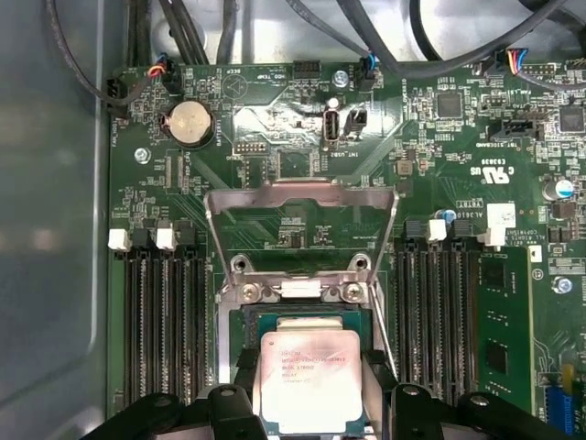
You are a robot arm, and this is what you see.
**Question:** Distance of the spot at pixel (x=209, y=356) from the lens? (in centimeters)
**Answer:** 16.5

**Question:** camera to the spot at pixel (x=399, y=232) distance pls
(in centimeters)
**Answer:** 16.9

**Question:** Let me know the depth of the spot at pixel (x=78, y=223). (in centimeters)
**Answer:** 15.2

**Question:** When you look at this photo, can you tell me which of the two, the spot at pixel (x=359, y=247) or the spot at pixel (x=317, y=20), is positioned farther away from the camera that took it?
**Answer:** spot at pixel (x=359, y=247)

**Question:** What's the camera depth reading for the spot at pixel (x=351, y=394)? (in centimeters)
**Answer:** 15.4

**Question:** Is the spot at pixel (x=323, y=283) less than 30 centimeters out from the lens?
**Answer:** yes

